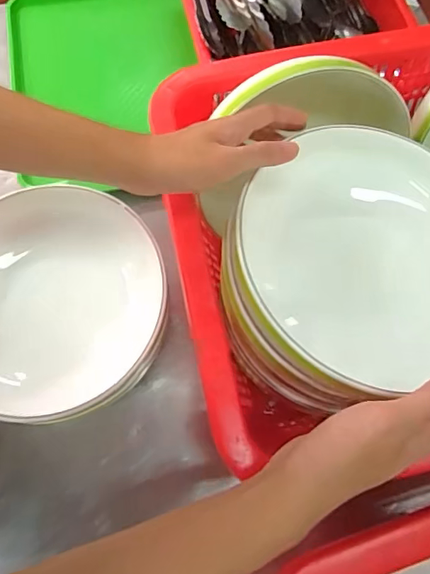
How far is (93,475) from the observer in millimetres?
537

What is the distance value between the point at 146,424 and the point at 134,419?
1.7 centimetres

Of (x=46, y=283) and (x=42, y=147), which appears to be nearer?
(x=42, y=147)

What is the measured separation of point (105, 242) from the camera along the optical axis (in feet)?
1.80

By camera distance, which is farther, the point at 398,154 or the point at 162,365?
the point at 162,365

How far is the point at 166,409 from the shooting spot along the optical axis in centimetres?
56.2

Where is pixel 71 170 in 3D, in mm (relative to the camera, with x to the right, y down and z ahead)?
(-108, -89, 347)

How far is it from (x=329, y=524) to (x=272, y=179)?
0.29 metres

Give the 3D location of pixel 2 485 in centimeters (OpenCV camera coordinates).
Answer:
(-23.6, 21.8, 54.6)

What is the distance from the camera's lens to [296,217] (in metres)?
0.45

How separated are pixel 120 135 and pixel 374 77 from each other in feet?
0.87

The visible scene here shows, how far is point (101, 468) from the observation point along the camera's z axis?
0.54 metres

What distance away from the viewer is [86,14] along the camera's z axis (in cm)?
74.8

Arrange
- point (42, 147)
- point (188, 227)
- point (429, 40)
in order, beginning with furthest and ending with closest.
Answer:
point (429, 40) > point (188, 227) > point (42, 147)

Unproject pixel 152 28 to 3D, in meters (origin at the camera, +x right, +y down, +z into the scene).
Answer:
(-0.106, -0.442, 0.757)

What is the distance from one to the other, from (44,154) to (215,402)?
9.00 inches

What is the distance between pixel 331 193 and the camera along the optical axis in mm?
443

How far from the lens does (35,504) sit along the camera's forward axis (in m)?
0.53

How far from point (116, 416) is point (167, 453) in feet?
0.27

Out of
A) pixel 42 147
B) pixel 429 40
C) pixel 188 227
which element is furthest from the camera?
pixel 429 40

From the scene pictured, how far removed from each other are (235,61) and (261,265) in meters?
0.22

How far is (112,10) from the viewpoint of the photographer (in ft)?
2.45

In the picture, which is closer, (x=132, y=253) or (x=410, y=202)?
(x=410, y=202)
